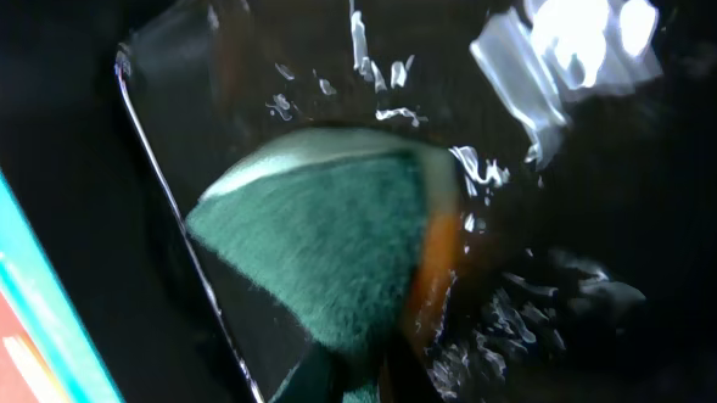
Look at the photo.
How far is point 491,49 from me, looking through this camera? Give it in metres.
0.064 metres
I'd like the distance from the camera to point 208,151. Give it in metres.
0.122 metres
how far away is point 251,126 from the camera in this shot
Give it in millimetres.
106 millimetres
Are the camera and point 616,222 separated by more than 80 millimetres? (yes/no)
no
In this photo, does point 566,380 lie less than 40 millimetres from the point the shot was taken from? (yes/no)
no
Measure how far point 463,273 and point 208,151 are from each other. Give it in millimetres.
85 millimetres
